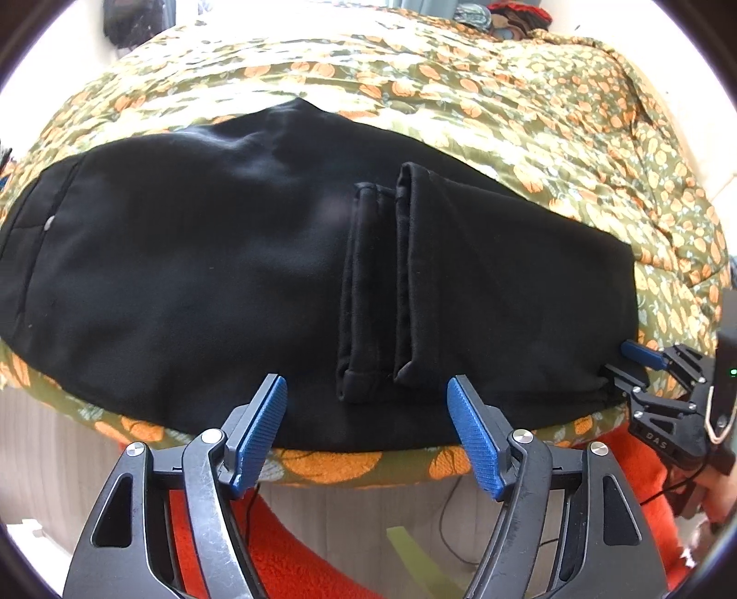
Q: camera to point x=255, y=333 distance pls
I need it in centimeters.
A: It's roughly 13.1 centimeters from the lens.
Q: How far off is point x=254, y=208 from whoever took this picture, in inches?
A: Its depth is about 6.2 inches.
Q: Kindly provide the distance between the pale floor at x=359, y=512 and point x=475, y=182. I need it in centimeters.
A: It's about 61.5 centimeters.
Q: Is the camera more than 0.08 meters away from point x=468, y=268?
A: Yes
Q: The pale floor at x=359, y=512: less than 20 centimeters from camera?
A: No
